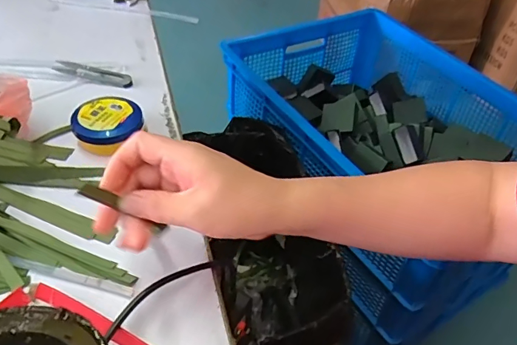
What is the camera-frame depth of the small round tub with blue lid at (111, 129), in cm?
48.1
